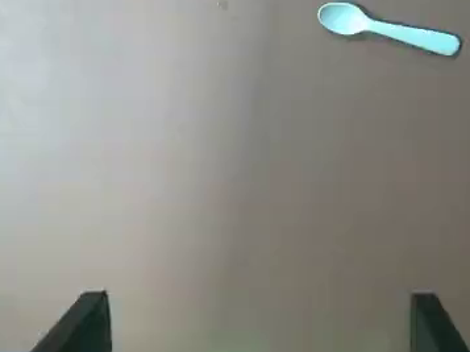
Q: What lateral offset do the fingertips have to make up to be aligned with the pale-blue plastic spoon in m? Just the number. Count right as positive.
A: +0.110
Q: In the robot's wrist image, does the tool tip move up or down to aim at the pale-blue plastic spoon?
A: up
